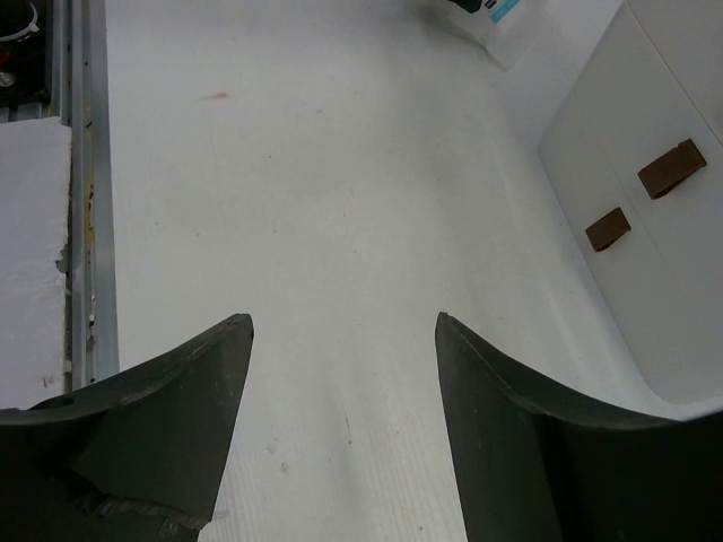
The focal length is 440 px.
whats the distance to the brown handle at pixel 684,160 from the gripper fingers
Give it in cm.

24.9 centimetres.

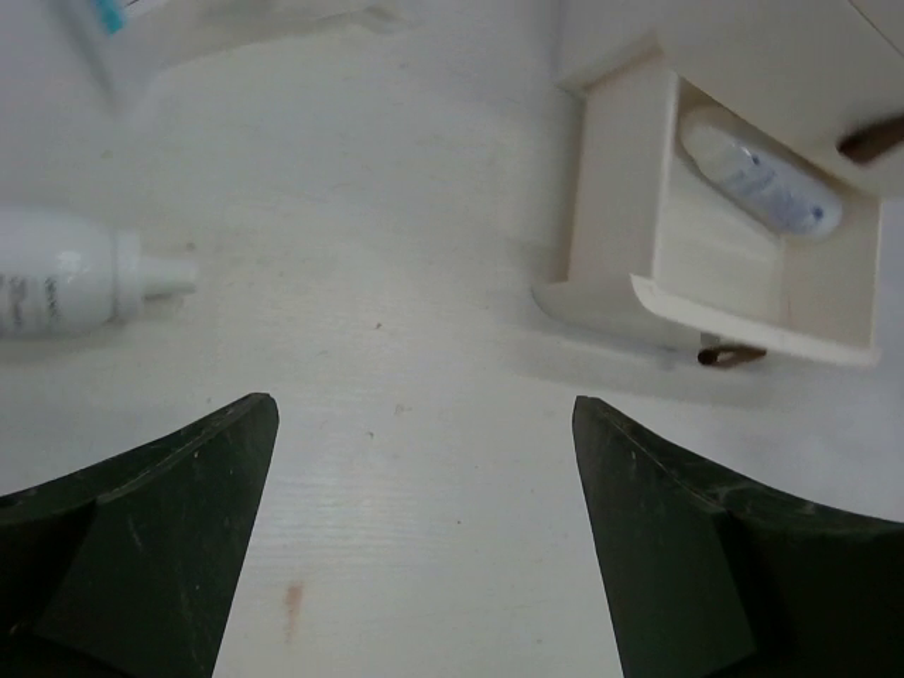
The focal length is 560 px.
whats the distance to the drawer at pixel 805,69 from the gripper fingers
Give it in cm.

24.8 centimetres.

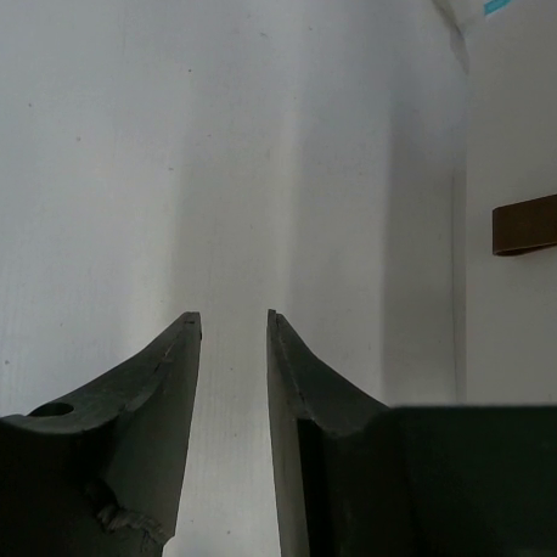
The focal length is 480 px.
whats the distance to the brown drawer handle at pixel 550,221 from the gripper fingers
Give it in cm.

13.3 centimetres.

